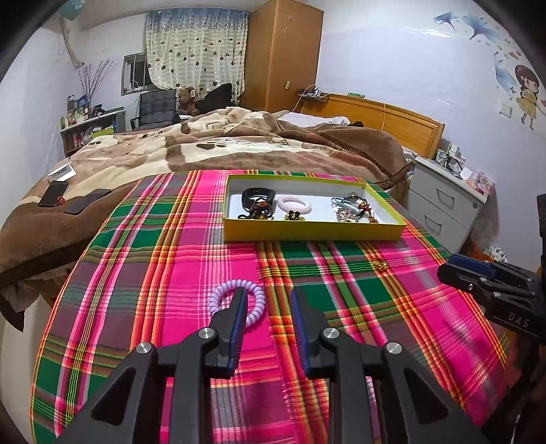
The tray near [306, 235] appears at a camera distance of 27.1cm.
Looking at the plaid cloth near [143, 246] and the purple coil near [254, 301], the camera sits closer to the purple coil.
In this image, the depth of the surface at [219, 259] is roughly 23.5cm.
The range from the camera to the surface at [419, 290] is 21.9cm.
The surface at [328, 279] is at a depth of 22.7cm.
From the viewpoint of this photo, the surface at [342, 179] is 49.9cm away.
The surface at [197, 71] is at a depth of 182.6cm.
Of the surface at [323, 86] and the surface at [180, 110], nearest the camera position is the surface at [323, 86].
